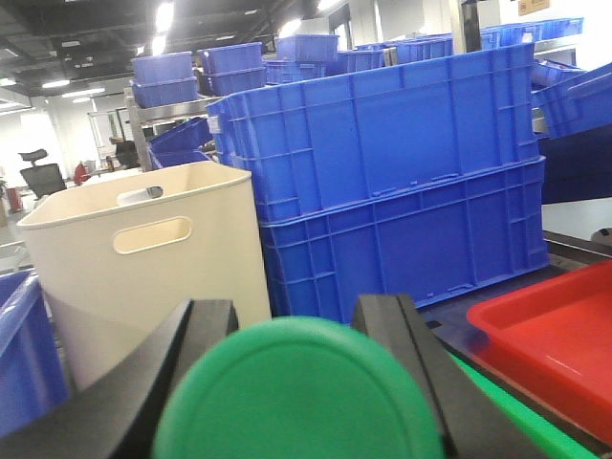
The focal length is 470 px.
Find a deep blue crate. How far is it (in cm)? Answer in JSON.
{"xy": [434, 243], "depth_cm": 63.0}
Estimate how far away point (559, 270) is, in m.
0.682
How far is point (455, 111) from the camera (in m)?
0.611
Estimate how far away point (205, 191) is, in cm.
48.7
